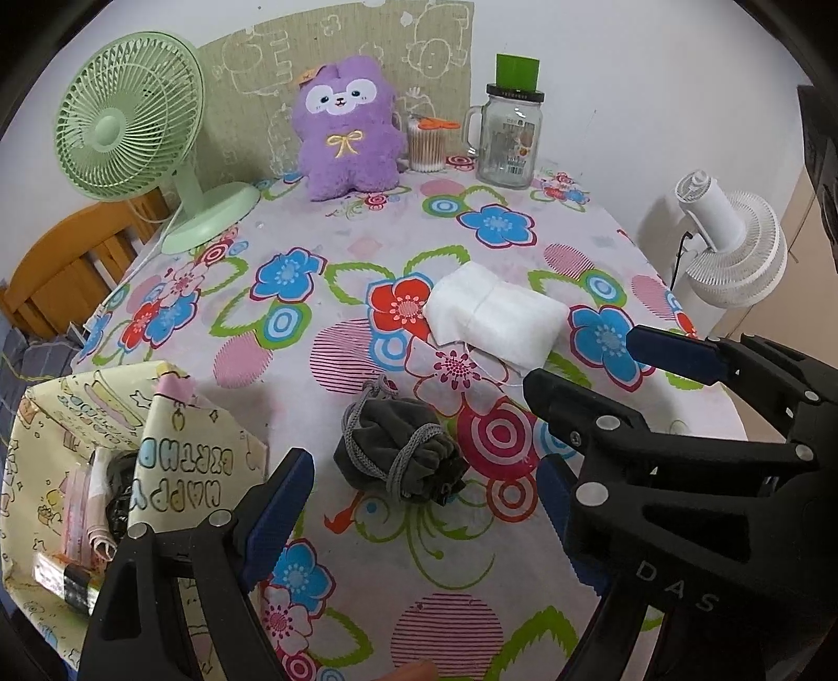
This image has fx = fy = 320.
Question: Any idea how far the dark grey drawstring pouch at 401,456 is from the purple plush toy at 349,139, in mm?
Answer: 360mm

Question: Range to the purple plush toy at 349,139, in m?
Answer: 0.307m

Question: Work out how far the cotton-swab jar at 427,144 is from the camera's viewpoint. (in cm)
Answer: 36.5cm

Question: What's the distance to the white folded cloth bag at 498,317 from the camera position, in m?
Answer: 0.200m

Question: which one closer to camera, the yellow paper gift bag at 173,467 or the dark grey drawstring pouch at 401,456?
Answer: the yellow paper gift bag

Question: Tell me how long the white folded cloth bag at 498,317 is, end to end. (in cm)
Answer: 8.8cm

